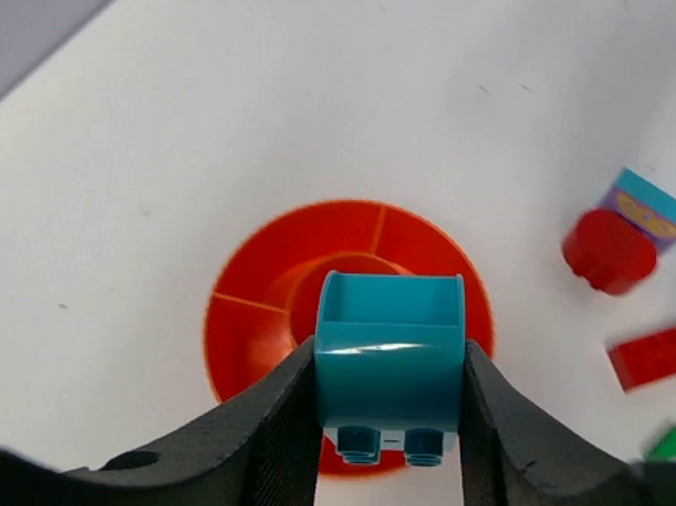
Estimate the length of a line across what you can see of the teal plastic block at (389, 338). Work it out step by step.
Real size ≈ 4.1 cm
Endpoints: (387, 448), (391, 275)
Apparent size = √((391 - 387)² + (448 - 275)²) = 173 px
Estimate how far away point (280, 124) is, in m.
0.455
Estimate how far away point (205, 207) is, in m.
0.422
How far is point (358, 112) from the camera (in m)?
0.468
